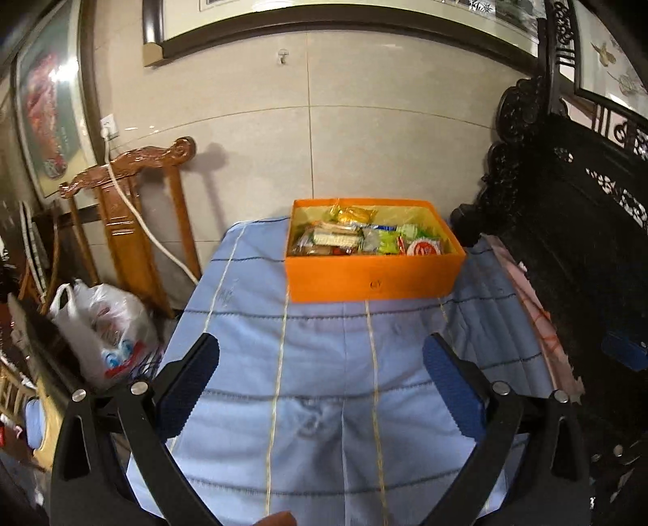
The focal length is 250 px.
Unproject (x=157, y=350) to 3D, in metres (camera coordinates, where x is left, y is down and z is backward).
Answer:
(0.540, 0.280, -0.665)

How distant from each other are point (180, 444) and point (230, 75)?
76.9 centimetres

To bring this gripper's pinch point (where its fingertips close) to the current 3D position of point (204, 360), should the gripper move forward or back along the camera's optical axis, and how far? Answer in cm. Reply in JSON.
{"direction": "back", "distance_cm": 3.9}

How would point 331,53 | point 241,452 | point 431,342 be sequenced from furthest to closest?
point 331,53 → point 241,452 → point 431,342

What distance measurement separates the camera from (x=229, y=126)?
540 millimetres

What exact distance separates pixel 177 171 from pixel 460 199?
2.485 feet

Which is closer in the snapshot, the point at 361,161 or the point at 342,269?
the point at 342,269

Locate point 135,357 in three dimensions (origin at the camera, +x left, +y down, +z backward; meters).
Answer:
(0.544, 0.269, -0.552)

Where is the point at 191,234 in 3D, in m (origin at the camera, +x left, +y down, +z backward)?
(0.335, -0.082, -0.584)

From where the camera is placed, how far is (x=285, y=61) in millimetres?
427

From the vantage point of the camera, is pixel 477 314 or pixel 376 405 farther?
pixel 477 314

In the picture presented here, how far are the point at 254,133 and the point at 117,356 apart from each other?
2.338 ft

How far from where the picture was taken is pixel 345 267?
42.8 cm

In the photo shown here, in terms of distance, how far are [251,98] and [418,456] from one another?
78.5 centimetres

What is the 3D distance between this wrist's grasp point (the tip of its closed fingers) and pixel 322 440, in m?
0.279

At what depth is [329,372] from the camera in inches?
15.26

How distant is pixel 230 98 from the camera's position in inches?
19.21

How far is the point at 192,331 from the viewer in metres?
0.450

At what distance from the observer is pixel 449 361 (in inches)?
3.32

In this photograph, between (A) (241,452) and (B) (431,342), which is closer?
(B) (431,342)

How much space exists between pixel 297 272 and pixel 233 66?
51.9cm

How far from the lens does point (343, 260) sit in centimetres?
41.8

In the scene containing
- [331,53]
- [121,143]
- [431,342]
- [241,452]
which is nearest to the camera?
[431,342]

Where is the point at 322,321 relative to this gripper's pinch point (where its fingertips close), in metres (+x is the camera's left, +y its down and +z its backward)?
(-0.005, 0.071, -0.338)

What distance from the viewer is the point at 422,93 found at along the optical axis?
0.450 metres

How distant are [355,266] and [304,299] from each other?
0.425 ft

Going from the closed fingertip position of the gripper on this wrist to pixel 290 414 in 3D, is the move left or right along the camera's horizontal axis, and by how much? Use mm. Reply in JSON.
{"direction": "left", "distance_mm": 45}
